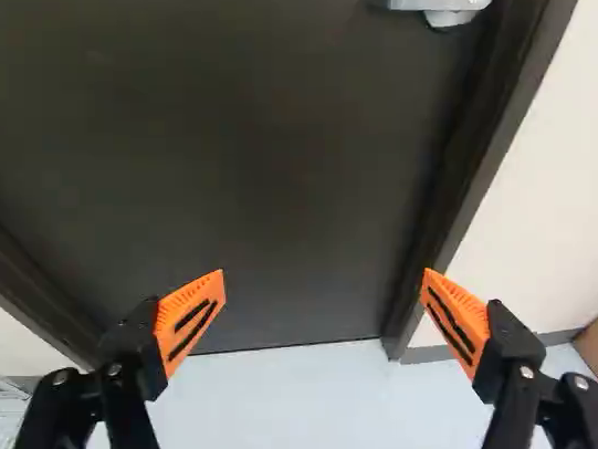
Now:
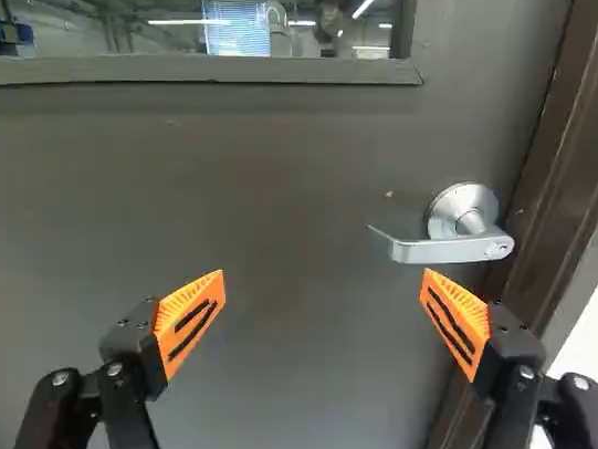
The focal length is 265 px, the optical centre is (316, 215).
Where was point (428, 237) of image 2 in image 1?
[423, 16]
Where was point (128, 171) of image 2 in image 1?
out of view
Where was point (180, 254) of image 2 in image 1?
[205, 31]
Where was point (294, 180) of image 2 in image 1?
out of view
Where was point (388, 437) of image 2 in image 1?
[380, 244]
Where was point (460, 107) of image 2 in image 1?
out of view
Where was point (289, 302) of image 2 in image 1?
[299, 91]
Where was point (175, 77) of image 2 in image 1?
out of view
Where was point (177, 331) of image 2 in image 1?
on the gripper
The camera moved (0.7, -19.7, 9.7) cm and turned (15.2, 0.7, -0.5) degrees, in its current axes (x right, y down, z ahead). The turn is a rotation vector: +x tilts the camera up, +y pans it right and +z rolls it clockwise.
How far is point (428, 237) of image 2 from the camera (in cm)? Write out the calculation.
Match in image 1: (423, 16)
Lens distortion: small
With the camera's turn undone = (423, 16) rotated by (-15.2, -0.7, 0.5) degrees = (406, 111)
Parallax in y = 111 - 237 = -126 px
Pixels from centre = 111 - 215 = -104 px
Depth = (focal length * move down - pixels from centre * move ahead) / parallax = (265 * (-19.7) - (-104) * 9.7) / (-126) = (-5220.5 - (-1008.8)) / (-126) = -4211.7 / (-126) = 33.4 cm
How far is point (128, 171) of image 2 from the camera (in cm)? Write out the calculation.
Match in image 1: out of view, so can't triangulate
Depth by eye ~ 27.3 cm
